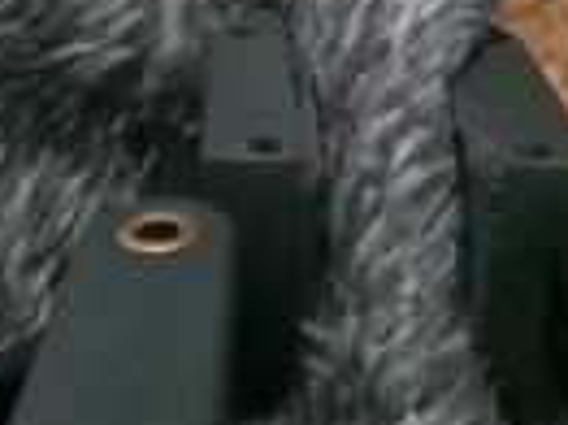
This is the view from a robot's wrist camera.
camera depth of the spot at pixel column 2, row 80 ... 10.2 centimetres
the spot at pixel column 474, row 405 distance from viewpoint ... 8.3 centimetres
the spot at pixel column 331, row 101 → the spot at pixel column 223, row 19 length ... 2.3 centimetres
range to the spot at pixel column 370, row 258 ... 8.7 centimetres
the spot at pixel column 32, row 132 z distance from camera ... 10.6 centimetres
